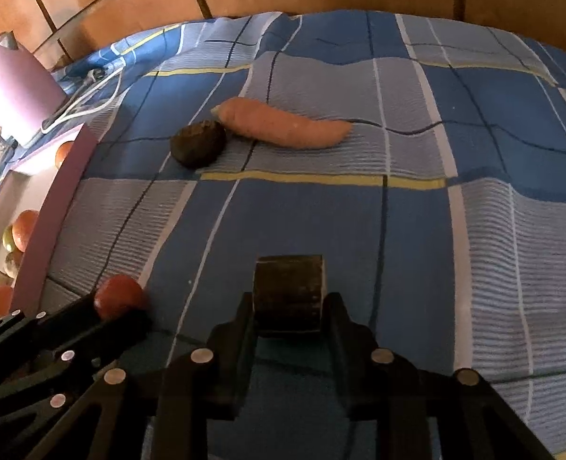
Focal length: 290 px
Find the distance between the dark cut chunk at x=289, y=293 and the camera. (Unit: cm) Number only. 10.5
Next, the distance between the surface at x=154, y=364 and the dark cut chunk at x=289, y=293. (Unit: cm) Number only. 8.7
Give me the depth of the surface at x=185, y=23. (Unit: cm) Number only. 35.7
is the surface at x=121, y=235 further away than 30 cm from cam no
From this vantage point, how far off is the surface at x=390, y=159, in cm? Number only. 16.5
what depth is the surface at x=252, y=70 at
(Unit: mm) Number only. 257
